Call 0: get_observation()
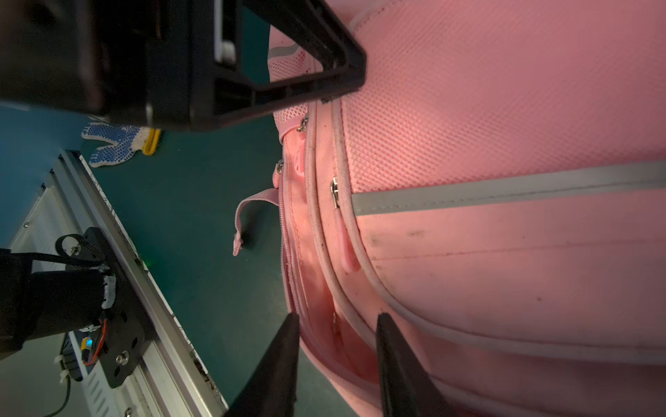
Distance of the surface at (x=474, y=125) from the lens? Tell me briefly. I'd say 10.0 cm.
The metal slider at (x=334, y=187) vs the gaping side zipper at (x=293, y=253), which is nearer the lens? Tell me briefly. Pretty sure it's the metal slider.
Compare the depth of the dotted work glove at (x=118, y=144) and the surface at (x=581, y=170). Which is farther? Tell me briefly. Probably the dotted work glove at (x=118, y=144).
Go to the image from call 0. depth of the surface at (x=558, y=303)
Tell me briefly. That's 9.5 cm.
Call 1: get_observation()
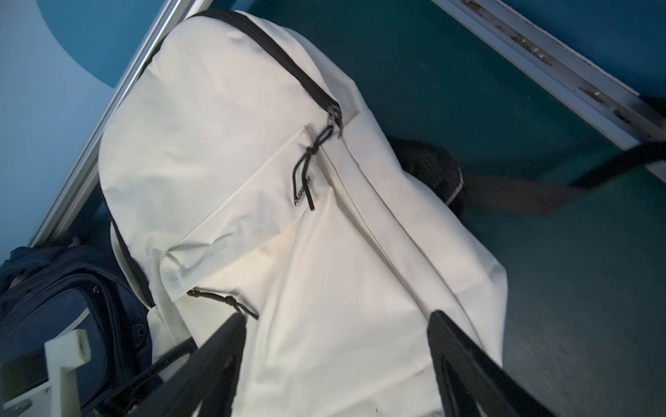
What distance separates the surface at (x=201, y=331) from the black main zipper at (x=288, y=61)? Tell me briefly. roughly 28.1 cm
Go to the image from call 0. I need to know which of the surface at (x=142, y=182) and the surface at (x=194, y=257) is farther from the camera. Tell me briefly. The surface at (x=142, y=182), it's more distant.
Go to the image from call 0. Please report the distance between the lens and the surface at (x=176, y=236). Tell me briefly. I'd say 28.1 cm.
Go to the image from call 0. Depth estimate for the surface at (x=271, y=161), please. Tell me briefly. Estimated at 25.2 cm.
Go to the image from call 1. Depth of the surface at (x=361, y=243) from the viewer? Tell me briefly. Maybe 20.0 cm.
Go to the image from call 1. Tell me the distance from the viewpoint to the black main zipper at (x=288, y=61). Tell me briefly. I'd say 21.2 cm.
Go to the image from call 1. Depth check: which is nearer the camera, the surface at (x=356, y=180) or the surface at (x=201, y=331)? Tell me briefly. The surface at (x=356, y=180) is in front.
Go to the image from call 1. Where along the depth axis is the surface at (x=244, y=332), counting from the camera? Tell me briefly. Estimated at 9.5 cm.
